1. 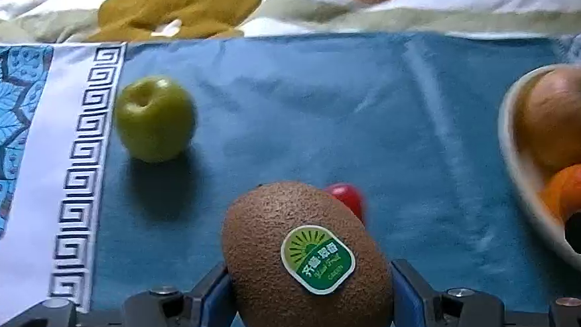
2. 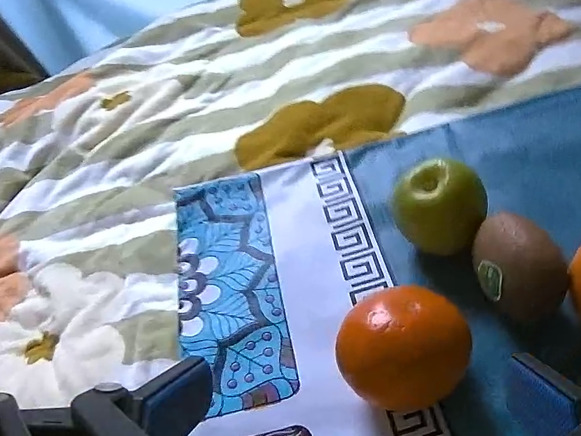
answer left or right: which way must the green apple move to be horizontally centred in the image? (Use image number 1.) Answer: right
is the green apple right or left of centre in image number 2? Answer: right
